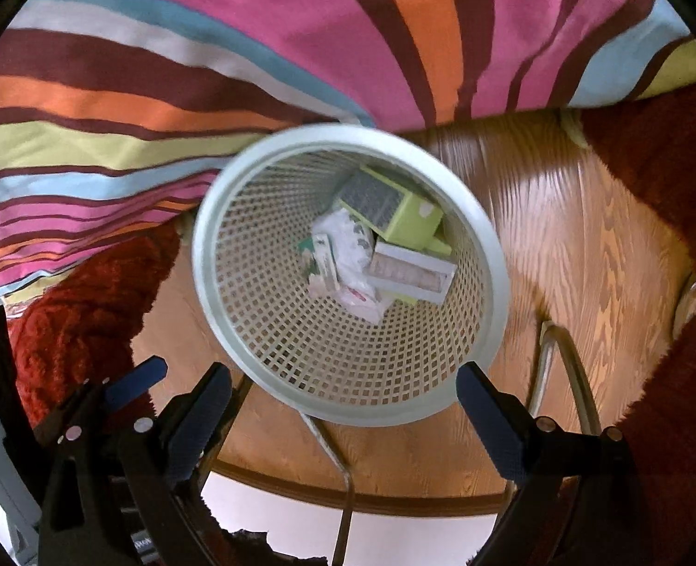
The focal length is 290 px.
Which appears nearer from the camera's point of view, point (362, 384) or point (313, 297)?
point (362, 384)

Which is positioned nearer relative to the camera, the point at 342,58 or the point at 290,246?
the point at 342,58

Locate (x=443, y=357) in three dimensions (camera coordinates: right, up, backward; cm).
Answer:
(8.7, -6.7, -24.3)

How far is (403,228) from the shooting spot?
25.5cm

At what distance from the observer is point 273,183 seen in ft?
0.776

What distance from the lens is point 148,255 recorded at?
0.312m

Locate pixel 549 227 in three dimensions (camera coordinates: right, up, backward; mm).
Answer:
(293, 81, -333)

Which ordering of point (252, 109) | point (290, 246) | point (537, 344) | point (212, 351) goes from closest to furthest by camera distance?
point (252, 109), point (290, 246), point (537, 344), point (212, 351)

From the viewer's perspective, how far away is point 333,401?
0.853 feet

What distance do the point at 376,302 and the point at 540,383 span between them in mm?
358

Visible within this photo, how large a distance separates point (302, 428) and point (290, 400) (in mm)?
472

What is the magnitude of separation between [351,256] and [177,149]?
22.8 centimetres

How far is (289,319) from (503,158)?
1.141ft

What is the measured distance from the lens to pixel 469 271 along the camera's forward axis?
214 millimetres

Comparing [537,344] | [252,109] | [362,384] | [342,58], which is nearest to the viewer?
[342,58]

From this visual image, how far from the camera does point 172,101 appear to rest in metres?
0.074

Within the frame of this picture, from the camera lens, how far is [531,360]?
424mm

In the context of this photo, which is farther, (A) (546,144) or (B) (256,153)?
(A) (546,144)

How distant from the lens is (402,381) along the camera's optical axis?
257 mm

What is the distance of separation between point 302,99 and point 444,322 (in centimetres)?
23.9

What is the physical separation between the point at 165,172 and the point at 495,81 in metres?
0.196

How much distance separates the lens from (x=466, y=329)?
21.8 cm

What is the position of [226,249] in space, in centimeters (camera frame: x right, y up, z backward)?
(-11.0, 3.1, -24.0)
